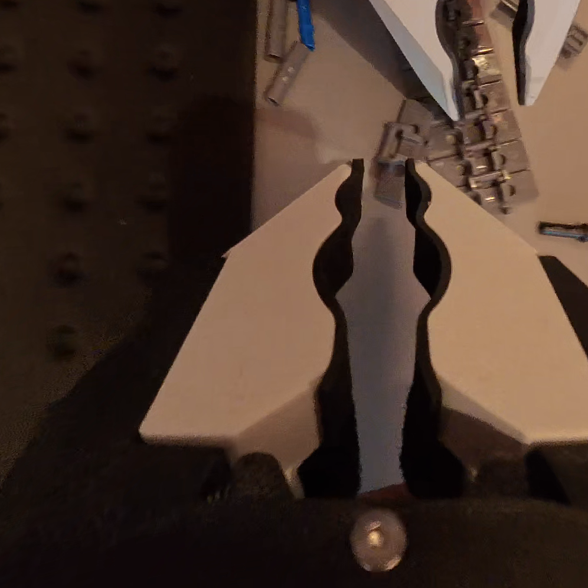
What's the depth to the point at (516, 128)? Say it as you would aloud.

six inches

What's the depth to the point at (69, 405)? Say it as you would aloud.

three inches

What's the depth to the single loose grey link @ (391, 178)? Say it as you would aloud.

seven inches

What's the depth to the point at (5, 67)? Say it as you would aloud.

six inches

What's the depth to the point at (19, 356)? Say it as you would aloud.

six inches

What's the depth to the point at (386, 394)? Say it as you would aloud.

seven inches

